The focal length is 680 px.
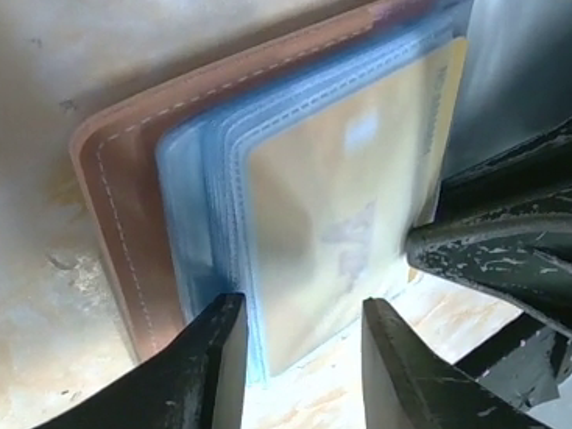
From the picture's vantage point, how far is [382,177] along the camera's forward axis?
5.76 inches

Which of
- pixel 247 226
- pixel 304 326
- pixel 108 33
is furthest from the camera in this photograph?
pixel 304 326

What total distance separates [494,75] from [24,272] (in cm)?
10.6

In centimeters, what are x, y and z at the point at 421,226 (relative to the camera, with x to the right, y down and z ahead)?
(3.4, 0.3, 17.0)

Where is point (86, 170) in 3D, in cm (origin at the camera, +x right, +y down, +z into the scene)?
(-3.4, -0.7, 11.4)

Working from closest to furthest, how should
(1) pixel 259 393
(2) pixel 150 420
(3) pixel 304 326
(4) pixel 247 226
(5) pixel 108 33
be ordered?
(2) pixel 150 420 → (5) pixel 108 33 → (4) pixel 247 226 → (3) pixel 304 326 → (1) pixel 259 393

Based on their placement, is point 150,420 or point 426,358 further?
point 426,358

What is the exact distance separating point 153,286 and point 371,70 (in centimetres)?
6.1

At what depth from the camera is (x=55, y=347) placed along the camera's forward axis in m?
0.140

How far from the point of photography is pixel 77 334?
0.465ft

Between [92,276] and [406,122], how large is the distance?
0.230ft

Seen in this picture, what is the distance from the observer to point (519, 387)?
380 mm

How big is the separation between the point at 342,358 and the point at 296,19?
0.447 ft

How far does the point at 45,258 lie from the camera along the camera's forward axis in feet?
0.404

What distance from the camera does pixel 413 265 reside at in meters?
0.175

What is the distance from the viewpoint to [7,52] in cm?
9.5

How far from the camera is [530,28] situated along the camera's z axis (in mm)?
143

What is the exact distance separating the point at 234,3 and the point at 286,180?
34 millimetres

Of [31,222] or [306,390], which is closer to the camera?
[31,222]

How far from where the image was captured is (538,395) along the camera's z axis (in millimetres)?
398

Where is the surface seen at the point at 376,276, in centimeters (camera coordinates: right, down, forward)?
(2.4, 1.6, 17.5)

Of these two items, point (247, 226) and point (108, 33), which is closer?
point (108, 33)

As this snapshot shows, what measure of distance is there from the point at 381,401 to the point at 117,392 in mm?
42
